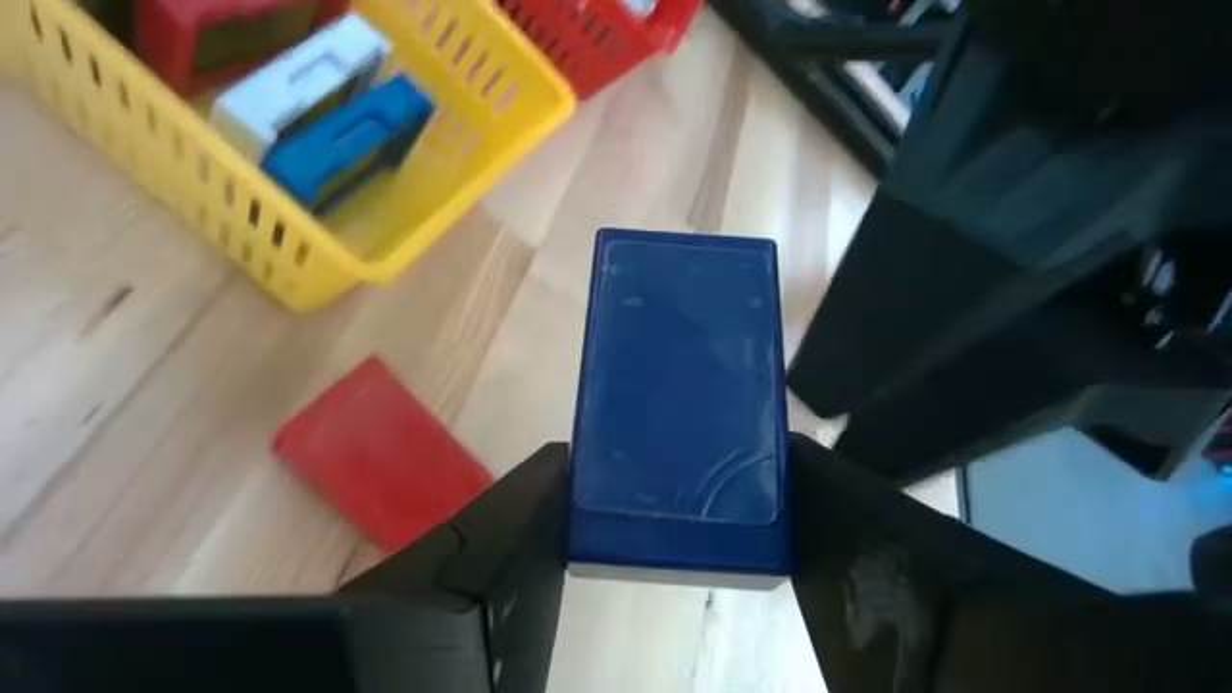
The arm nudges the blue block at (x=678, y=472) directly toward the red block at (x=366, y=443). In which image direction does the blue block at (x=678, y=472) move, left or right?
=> Left.
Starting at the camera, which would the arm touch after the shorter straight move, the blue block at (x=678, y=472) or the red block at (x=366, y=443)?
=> The blue block.
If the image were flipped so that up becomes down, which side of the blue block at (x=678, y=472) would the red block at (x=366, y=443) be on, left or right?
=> Left.
